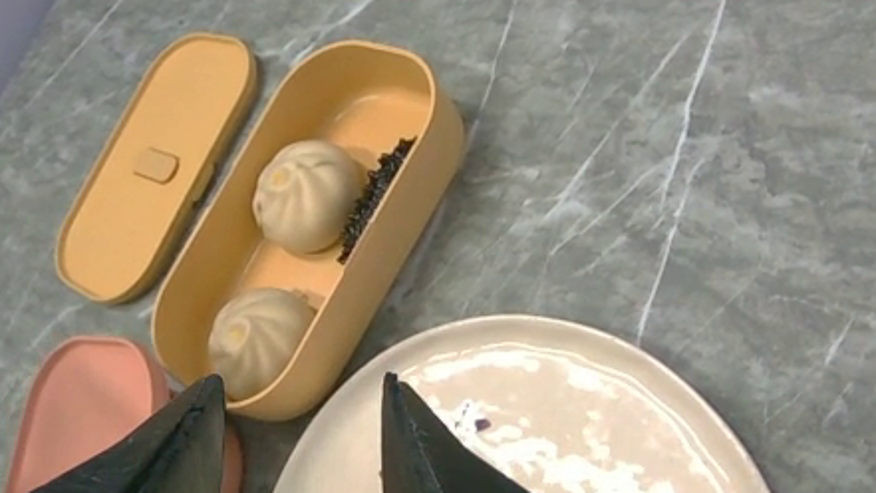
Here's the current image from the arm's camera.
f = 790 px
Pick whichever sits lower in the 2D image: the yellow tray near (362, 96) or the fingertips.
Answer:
The fingertips are lower in the 2D image.
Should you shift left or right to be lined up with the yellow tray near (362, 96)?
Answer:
Hmm, right.
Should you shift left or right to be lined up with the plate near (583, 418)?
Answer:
Hmm, right.
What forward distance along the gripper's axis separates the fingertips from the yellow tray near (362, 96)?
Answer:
Roughly 27.2 cm.
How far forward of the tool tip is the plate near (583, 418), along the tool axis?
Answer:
The plate near (583, 418): 7.7 cm.
